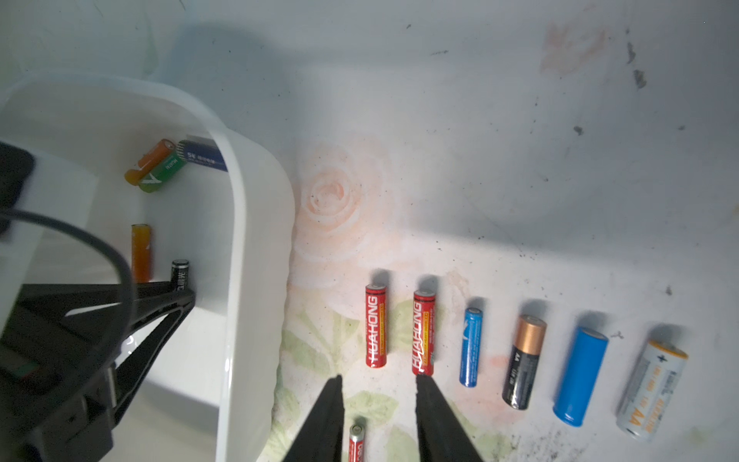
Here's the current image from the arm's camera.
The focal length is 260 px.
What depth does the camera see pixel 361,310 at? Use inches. 6.8in
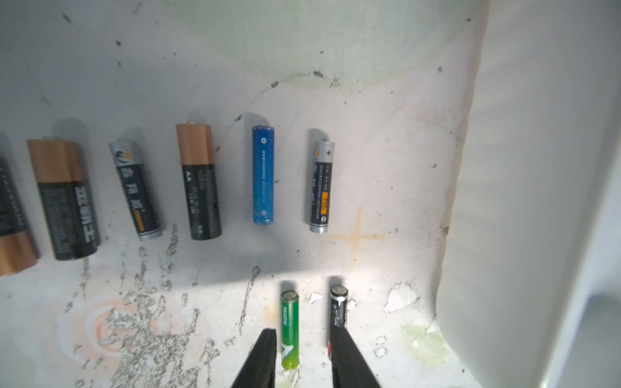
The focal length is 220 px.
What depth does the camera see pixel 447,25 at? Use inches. 4.1in
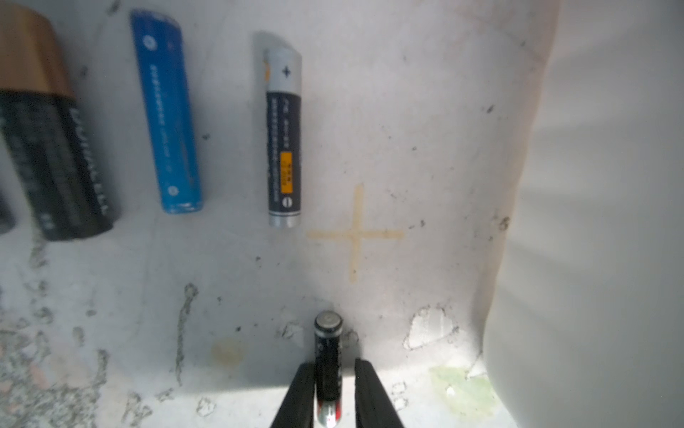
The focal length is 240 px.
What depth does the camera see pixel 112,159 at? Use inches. 2.6in
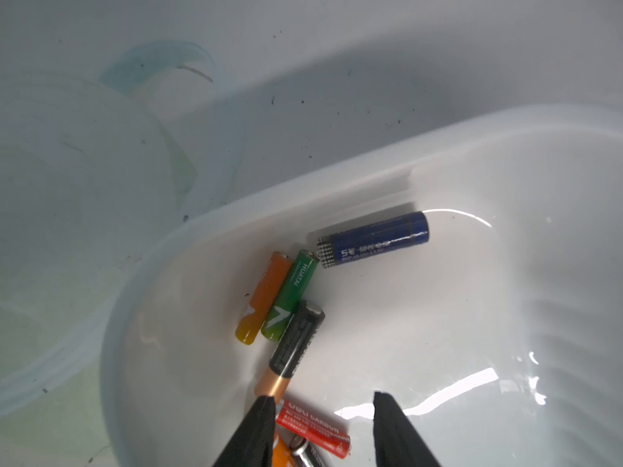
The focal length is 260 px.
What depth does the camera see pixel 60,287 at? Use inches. 5.7in
